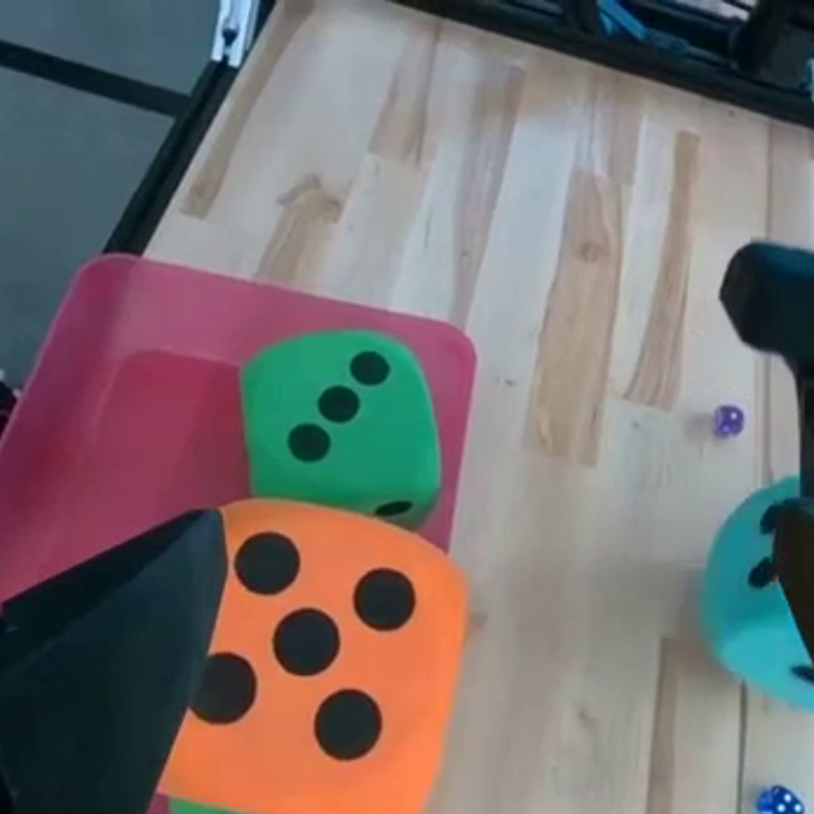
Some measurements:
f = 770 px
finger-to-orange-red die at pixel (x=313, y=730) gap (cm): 11
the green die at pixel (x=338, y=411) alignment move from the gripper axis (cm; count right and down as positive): [-5, 5]
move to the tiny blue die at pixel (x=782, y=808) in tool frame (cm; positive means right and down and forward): [14, 23, 17]
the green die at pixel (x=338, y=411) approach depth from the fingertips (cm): 20
